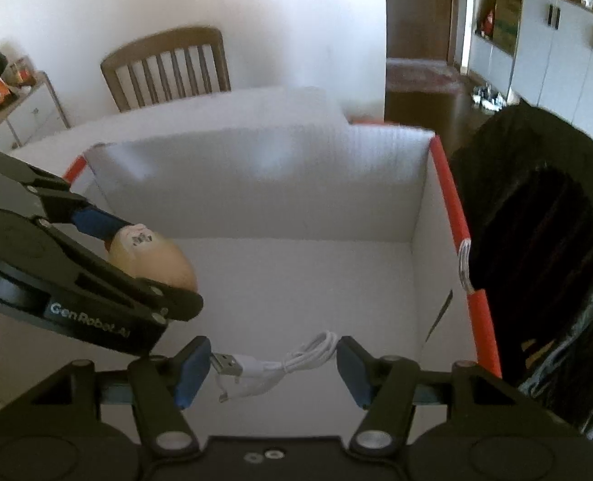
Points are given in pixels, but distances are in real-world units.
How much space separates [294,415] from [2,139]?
119.2 centimetres

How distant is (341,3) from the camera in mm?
939

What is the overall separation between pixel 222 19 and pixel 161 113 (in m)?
0.70

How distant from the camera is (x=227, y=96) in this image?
52.2cm

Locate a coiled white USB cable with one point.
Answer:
[278,365]

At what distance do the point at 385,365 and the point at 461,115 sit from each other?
2329 mm

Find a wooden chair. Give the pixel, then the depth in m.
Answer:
(167, 67), 1.043 m

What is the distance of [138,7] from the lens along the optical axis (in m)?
0.87

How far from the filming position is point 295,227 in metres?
0.28

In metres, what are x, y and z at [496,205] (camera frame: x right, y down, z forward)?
(0.312, -0.059, 0.462)

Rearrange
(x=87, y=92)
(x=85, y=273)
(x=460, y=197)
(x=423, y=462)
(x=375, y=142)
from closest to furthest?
(x=423, y=462)
(x=85, y=273)
(x=375, y=142)
(x=460, y=197)
(x=87, y=92)

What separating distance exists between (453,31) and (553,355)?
2978 millimetres

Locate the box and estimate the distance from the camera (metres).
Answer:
(313, 287), 0.263 metres

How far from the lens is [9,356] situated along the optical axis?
0.16 meters

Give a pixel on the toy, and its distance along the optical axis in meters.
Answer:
(153,258), 0.176 meters

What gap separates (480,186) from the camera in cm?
50.4

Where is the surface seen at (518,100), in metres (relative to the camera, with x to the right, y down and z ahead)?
(1.560, -1.002, 1.859)

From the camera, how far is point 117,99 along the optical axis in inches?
41.38

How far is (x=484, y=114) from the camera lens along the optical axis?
1.97m

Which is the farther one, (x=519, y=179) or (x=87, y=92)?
(x=87, y=92)

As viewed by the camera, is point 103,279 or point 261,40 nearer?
point 103,279
